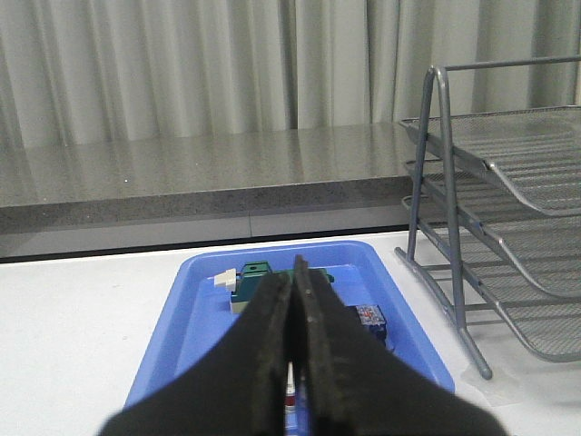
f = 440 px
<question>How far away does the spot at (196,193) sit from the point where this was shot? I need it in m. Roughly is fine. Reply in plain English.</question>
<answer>The spot at (196,193) has a depth from the camera of 0.71 m.</answer>
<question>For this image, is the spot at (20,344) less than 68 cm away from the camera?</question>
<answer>Yes.</answer>
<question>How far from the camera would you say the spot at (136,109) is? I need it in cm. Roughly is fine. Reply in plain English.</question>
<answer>In camera coordinates, the spot at (136,109) has a depth of 130 cm.</answer>
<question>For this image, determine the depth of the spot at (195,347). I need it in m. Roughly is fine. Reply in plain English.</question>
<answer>Seen from the camera, the spot at (195,347) lies at a depth of 0.47 m.</answer>
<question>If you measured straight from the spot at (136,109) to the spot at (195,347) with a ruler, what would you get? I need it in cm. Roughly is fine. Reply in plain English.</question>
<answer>The spot at (136,109) and the spot at (195,347) are 99 cm apart.</answer>
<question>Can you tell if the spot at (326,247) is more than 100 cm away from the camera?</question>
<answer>No.</answer>
